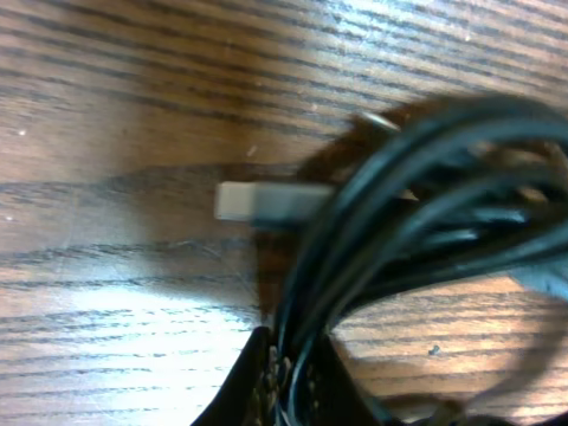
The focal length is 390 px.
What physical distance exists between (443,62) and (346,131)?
0.02m

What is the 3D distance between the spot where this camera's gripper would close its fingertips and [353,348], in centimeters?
2.3

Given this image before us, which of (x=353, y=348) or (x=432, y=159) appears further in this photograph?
(x=353, y=348)

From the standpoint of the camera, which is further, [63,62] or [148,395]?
[148,395]

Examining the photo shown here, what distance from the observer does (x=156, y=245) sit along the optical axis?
0.09 meters

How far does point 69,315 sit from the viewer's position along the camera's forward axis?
95mm

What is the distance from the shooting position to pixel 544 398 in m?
0.13

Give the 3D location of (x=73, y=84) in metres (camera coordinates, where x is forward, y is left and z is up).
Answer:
(0.074, 0.040, 0.024)

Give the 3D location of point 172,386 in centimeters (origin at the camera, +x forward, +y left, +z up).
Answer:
(10.8, 3.1, -4.9)

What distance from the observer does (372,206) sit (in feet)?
0.27

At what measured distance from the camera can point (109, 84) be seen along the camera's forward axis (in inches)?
2.92

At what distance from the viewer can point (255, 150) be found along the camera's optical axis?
8.2 centimetres

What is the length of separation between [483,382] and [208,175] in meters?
0.11

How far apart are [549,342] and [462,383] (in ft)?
0.10

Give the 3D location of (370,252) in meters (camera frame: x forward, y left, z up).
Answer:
(0.084, -0.019, -0.009)

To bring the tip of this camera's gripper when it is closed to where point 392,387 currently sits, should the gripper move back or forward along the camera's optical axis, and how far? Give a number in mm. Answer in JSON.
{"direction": "forward", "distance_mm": 23}

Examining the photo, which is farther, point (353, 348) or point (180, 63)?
point (353, 348)

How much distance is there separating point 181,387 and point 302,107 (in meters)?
0.08

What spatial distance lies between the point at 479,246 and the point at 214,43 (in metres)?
0.07

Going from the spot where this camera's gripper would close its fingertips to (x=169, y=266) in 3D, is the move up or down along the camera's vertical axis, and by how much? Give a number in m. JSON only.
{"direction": "up", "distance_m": 0.021}

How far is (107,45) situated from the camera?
0.234ft

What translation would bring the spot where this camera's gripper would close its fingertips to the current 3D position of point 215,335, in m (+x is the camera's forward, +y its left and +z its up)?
(0.007, 0.021, 0.002)

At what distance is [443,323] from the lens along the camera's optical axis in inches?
4.27

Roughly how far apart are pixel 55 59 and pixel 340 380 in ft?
0.26

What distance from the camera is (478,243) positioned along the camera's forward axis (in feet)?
0.28
